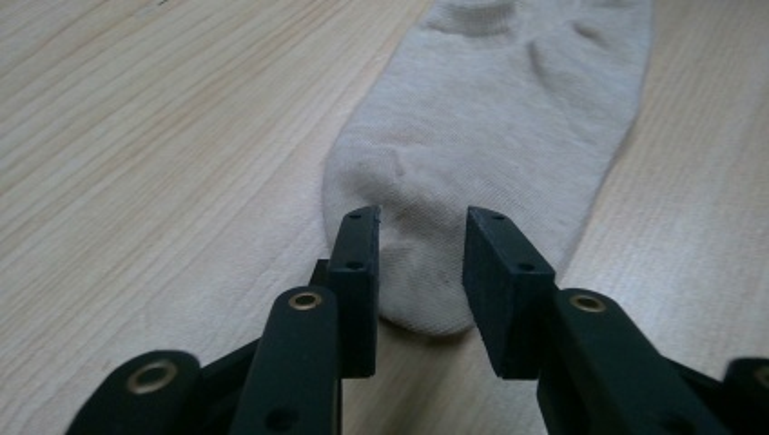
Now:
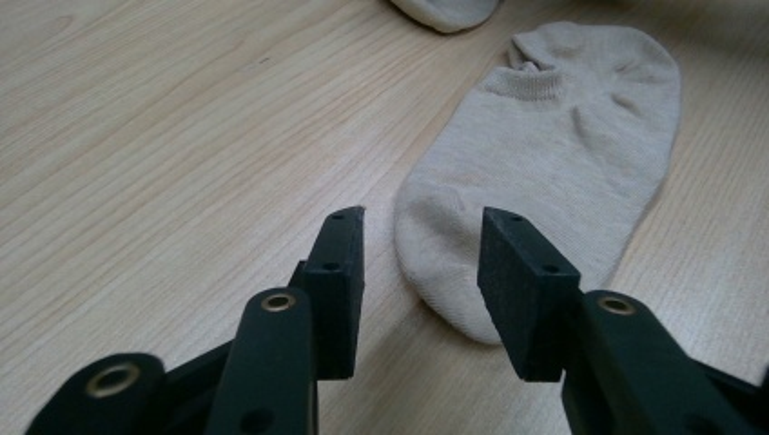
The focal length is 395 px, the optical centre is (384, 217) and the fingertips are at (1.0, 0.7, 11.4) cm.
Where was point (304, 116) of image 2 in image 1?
[212, 68]
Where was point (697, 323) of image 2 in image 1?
[663, 288]
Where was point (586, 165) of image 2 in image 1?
[546, 110]
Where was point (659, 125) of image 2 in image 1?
[628, 57]
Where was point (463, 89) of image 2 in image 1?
[402, 28]
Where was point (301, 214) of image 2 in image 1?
[210, 187]
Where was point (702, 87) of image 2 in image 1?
[677, 13]
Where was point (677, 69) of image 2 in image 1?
out of view
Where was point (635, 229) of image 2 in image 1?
[603, 181]
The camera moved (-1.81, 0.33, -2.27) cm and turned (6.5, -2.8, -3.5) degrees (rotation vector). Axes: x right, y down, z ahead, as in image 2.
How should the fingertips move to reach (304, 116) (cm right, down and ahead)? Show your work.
Same point in image 1: (212, 68)
Lens distortion: small
With the camera's turn undone = (212, 68) rotated by (-6.5, 2.8, 3.5) degrees = (248, 111)
Disparity in x = 248 - 304 = -56 px
Pixels from centre = 248 - 384 = -136 px
Depth = (focal length × move right - pixels from centre × move ahead) / disparity = (395 × (-1.81) - (-136) × (-2.27)) / (-56) = (-714.95 - 308.72) / (-56) = -1023.67 / (-56) = 18.3 cm
Right of the camera = (x - centre x) × depth / focal length = (304 - 384) × 18.3 / 395 = -3.7 cm
Down from the camera = (y - centre y) × depth / focal length = (116 - 217) × 18.3 / 395 = -4.7 cm
From the fingertips = (right, down, depth) - fingertips = (-3.7, -4.7, 18.3) - (1.0, 0.7, 11.4) = (-4.7, -5.4, 6.9) cm
Between the fingers? no
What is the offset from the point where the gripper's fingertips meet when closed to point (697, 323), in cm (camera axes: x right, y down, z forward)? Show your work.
Same point in image 1: (663, 288)
Lens distortion: small
With the camera's turn undone = (663, 288) rotated by (-6.5, 2.8, 3.5) degrees = (696, 358)
Disparity in y = 358 - 323 = 35 px
Pixels from centre = 358 - 217 = 141 px
Depth = (focal length × move down - pixels from centre × move ahead) / disparity = (395 × 0.33 - 141 × (-2.27)) / 35 = (130.35 - (-320.07)) / 35 = 450.42 / 35 = 12.9 cm
Right of the camera = (x - centre x) × depth / focal length = (697 - 384) × 12.9 / 395 = 10.2 cm
Down from the camera = (y - centre y) × depth / focal length = (323 - 217) × 12.9 / 395 = 3.5 cm
From the fingertips = (right, down, depth) - fingertips = (10.2, 3.5, 12.9) - (1.0, 0.7, 11.4) = (9.2, 2.8, 1.5) cm
Between the fingers? no
